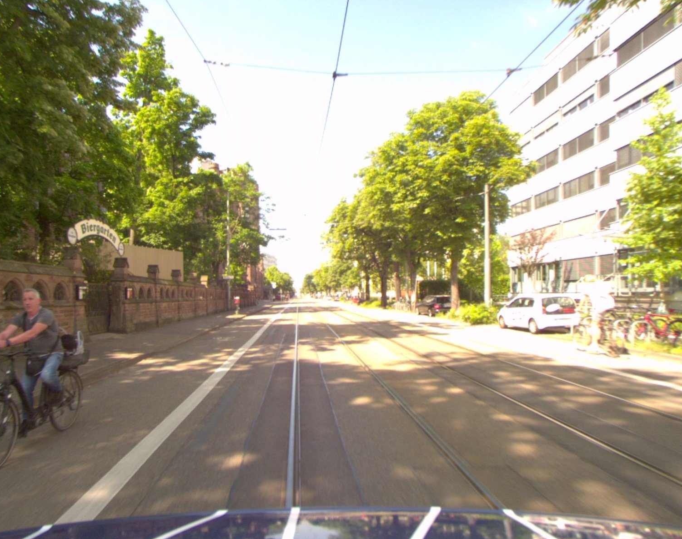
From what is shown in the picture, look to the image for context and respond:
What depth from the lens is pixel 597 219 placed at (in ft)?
106

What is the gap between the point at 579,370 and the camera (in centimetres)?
928

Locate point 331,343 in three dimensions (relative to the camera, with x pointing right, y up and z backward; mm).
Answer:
(-406, -2440, -13537)

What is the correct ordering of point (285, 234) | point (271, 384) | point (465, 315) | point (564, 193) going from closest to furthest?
point (271, 384), point (465, 315), point (564, 193), point (285, 234)

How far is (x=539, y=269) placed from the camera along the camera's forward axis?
1564 inches

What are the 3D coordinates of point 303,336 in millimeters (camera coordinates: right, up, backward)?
(-1540, -2621, -15926)

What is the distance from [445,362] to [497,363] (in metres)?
1.16

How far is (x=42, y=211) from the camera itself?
17.6 m

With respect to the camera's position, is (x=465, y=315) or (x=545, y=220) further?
(x=545, y=220)

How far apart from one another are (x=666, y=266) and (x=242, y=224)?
41456 millimetres

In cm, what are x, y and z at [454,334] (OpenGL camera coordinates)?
(437, -260, -1680)

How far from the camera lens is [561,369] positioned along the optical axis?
9.48m

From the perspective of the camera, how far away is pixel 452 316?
24.0 meters

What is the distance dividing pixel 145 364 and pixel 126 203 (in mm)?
13529

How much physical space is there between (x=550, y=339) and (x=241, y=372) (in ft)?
36.3

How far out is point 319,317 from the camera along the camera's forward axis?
27.1 meters

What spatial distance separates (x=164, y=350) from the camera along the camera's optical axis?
12144mm

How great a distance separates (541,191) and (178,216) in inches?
1218

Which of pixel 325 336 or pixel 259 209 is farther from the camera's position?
pixel 259 209

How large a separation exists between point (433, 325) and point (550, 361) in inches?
393

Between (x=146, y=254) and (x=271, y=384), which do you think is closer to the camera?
(x=271, y=384)

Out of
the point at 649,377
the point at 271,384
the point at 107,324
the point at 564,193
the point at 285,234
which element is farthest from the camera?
the point at 285,234

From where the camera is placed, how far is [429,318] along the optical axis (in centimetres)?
2691
